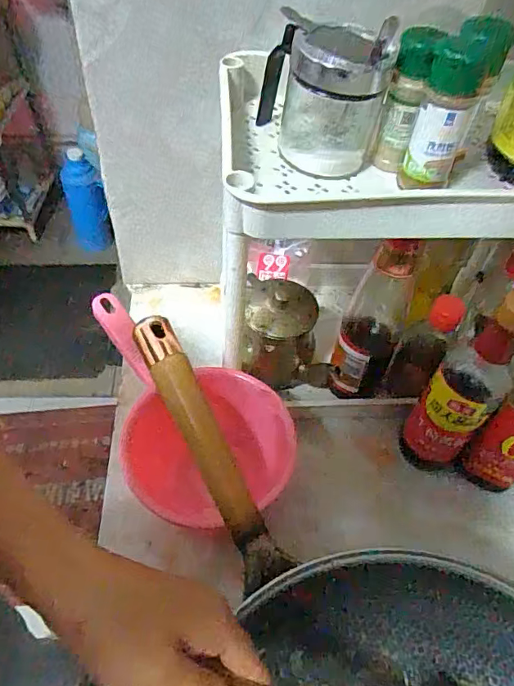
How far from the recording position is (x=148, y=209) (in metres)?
0.607

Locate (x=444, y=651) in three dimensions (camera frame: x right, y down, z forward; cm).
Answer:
(14.0, 23.0, 36.9)

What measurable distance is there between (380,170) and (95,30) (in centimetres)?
29.5

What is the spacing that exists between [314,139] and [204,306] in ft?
1.122

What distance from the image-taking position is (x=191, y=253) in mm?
655

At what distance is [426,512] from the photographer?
0.526 meters

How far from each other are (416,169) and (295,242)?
24.8 cm

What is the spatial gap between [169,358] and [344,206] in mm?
174

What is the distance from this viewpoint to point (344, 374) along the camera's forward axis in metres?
0.551

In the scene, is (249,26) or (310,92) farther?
(249,26)

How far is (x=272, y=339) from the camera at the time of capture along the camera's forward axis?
0.519m

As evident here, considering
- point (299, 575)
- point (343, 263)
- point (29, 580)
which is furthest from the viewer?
point (343, 263)

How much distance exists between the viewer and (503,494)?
1.690 ft

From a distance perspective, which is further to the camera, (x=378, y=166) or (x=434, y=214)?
(x=378, y=166)

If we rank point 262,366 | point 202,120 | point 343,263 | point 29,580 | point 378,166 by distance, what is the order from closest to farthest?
point 29,580, point 378,166, point 202,120, point 262,366, point 343,263

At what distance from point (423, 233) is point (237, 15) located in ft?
1.103

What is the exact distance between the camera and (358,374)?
54.7cm

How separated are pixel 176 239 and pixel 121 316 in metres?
0.159

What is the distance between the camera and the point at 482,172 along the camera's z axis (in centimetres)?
43.1

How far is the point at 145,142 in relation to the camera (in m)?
0.537

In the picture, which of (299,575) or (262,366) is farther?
(262,366)

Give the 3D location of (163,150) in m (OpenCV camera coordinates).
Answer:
(-0.103, -0.213, 0.544)

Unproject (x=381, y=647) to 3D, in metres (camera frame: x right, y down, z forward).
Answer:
(0.095, 0.230, 0.374)
